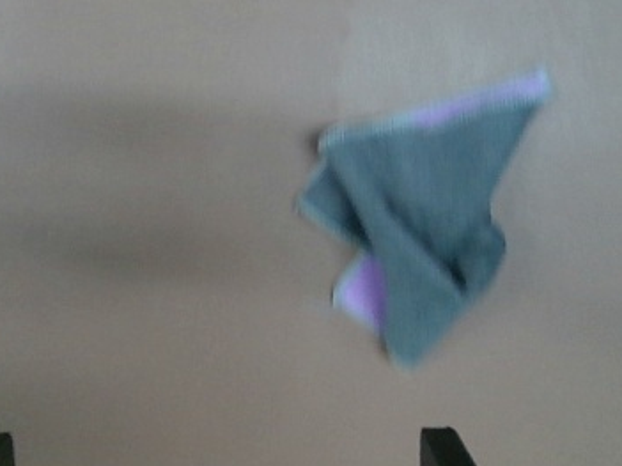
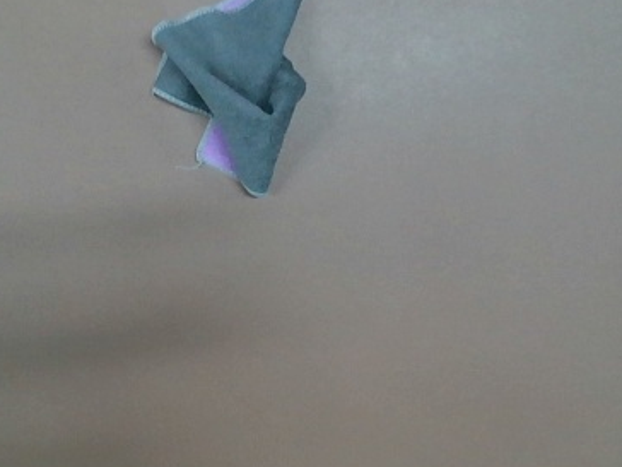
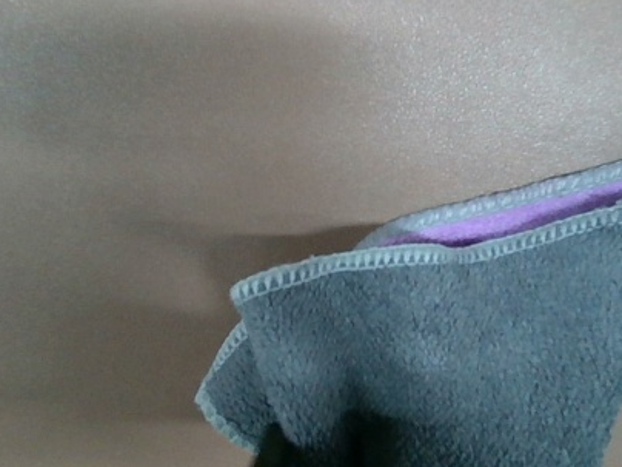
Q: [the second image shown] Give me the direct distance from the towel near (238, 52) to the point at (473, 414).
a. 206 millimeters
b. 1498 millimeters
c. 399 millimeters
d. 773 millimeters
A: c
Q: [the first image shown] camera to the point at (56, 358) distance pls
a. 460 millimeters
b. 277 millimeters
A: a
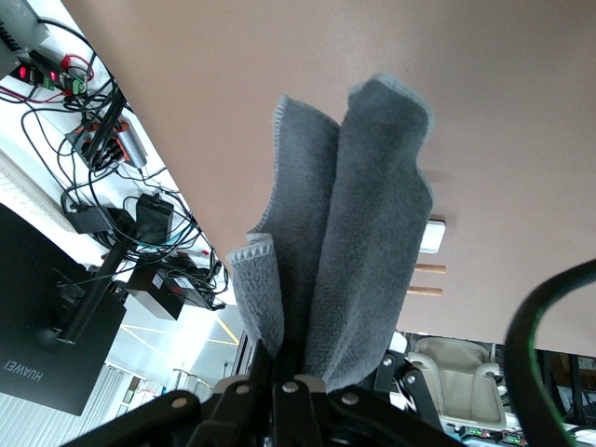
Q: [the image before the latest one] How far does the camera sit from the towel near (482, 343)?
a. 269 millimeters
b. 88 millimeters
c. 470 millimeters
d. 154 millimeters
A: d
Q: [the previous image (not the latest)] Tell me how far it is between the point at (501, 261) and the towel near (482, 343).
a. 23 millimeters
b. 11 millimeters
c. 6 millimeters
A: a
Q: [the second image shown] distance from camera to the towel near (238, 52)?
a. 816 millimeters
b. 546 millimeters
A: b
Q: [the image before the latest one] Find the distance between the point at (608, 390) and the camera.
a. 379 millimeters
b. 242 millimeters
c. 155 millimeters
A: c
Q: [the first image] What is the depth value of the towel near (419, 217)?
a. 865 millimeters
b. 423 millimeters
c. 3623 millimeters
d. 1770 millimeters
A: b
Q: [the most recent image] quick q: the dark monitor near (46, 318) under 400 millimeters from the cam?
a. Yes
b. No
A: b
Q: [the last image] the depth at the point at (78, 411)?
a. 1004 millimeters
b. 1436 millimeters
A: a
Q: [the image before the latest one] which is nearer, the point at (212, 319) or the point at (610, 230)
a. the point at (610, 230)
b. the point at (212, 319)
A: a
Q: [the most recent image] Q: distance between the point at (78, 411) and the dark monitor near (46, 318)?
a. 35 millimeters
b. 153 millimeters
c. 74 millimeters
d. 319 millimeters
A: d
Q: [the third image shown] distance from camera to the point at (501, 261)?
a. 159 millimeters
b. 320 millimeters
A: a
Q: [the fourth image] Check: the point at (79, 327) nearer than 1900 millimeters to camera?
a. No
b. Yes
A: b
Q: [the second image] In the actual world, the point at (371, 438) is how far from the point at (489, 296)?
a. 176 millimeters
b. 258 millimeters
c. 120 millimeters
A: a
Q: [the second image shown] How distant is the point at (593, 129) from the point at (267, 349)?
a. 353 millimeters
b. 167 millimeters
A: a
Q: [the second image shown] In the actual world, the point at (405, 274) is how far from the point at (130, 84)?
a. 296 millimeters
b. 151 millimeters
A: a
